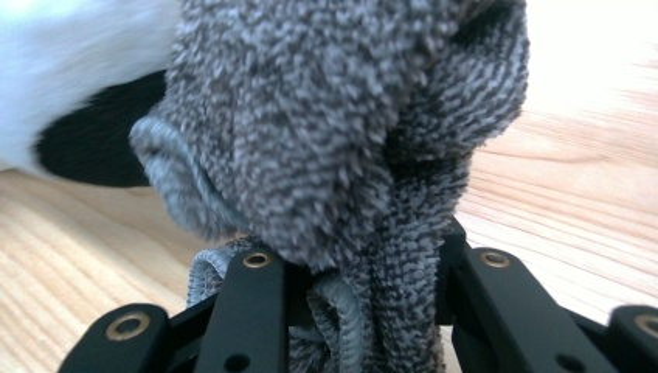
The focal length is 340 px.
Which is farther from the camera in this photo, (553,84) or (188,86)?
(553,84)

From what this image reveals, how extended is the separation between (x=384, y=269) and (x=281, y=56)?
49 mm

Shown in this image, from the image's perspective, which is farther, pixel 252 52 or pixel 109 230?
pixel 109 230

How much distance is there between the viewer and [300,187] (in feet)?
0.217

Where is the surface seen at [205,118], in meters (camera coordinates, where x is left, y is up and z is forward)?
(0.028, 0.016, 0.076)

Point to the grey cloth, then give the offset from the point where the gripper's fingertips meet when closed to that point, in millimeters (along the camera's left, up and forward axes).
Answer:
[334, 140], offset (8, 17, -51)

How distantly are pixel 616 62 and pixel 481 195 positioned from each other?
95 mm

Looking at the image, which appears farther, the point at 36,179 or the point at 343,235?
the point at 36,179

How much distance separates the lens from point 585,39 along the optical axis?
0.165 meters

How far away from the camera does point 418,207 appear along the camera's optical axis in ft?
0.240

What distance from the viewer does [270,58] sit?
0.062m

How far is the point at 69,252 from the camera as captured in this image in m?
0.160

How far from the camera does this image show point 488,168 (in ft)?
0.474

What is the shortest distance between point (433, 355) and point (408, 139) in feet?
0.163

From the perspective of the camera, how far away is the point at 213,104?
73mm

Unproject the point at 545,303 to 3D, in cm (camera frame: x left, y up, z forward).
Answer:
(-4.0, -2.1, 6.1)

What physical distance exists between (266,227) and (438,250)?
3.9 cm

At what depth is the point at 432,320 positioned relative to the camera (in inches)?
2.97
